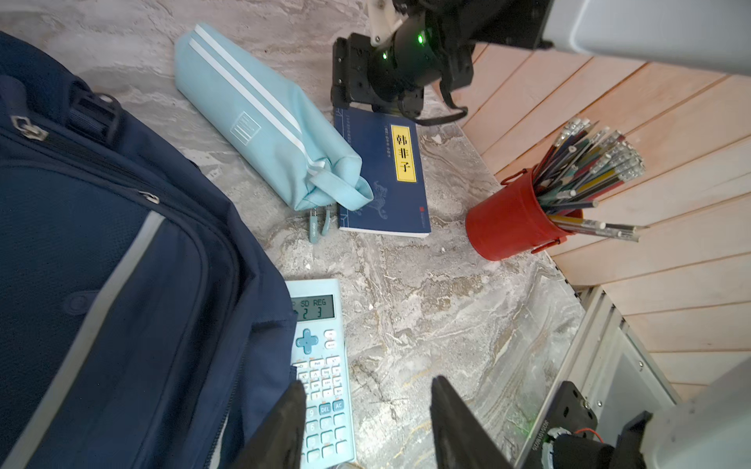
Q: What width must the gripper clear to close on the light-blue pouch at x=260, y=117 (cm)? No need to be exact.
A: 10
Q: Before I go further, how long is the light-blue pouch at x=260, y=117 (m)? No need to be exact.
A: 0.25
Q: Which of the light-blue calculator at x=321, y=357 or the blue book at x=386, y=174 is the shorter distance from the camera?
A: light-blue calculator
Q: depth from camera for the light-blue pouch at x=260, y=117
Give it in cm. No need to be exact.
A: 28
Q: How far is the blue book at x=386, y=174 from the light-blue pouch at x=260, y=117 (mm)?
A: 173
